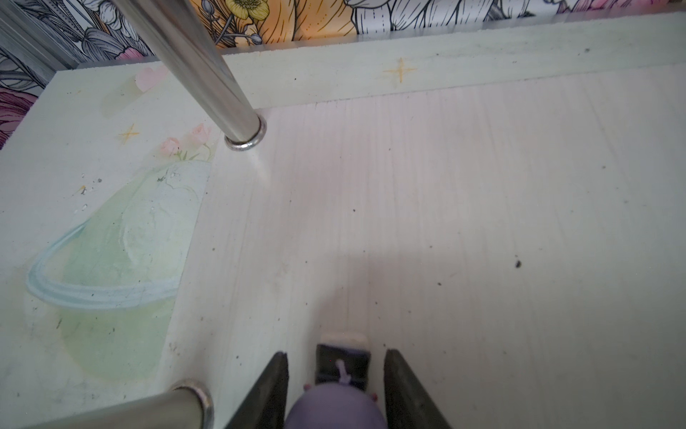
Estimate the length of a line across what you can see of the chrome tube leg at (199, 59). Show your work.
Real size: about 2.5 cm
Opposite edges: (177, 78), (215, 47)
Size in pixels = sqrt((215 - 177)^2 + (78 - 47)^2) = 49 px
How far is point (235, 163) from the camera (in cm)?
16.3
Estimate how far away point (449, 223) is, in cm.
12.4
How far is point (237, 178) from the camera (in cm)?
15.8
